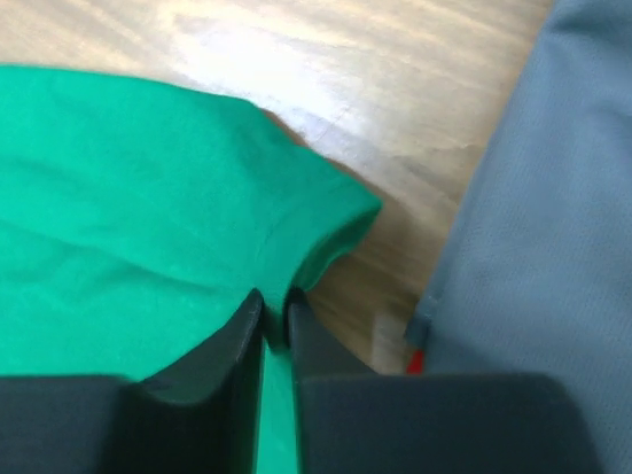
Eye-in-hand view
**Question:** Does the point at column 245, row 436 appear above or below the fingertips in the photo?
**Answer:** below

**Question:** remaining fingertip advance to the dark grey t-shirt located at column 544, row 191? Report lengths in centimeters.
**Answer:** 1.6 centimeters

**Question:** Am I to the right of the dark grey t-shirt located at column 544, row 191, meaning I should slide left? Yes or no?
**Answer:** no

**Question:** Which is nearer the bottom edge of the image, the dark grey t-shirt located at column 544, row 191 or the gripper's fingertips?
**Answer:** the gripper's fingertips

